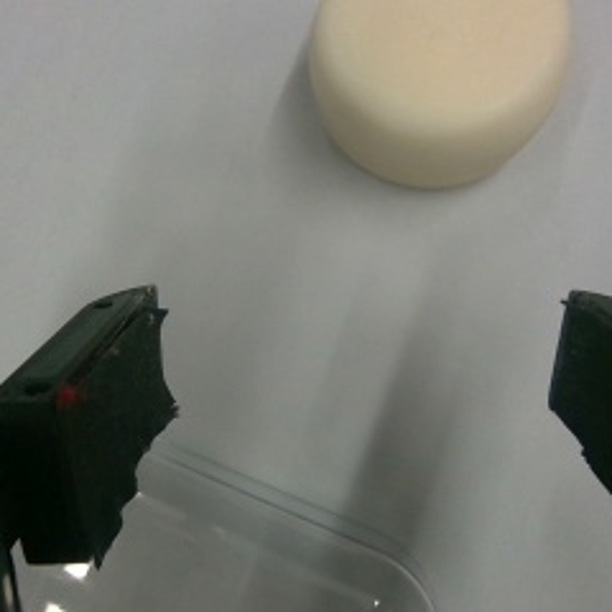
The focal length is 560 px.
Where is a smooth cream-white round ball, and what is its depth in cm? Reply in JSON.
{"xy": [437, 70], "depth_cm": 13.3}
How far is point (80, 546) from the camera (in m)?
0.069
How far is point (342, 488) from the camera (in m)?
0.154
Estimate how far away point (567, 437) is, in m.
0.149
